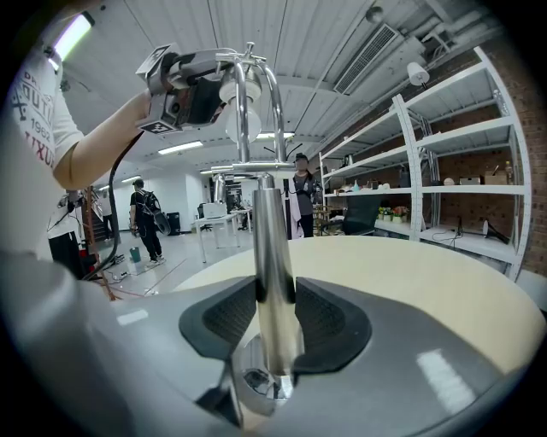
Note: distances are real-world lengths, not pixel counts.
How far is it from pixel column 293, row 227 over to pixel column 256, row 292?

I get 1.25m.

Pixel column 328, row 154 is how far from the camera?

Looks like 2.30m.

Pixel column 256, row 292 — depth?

The camera is 0.10m from pixel column 256, row 292.

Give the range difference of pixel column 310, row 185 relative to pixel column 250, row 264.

Looks like 1.29m.

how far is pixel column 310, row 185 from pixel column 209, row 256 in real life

Best guess: 2.27m.

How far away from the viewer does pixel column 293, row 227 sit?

Maybe 1.33m.

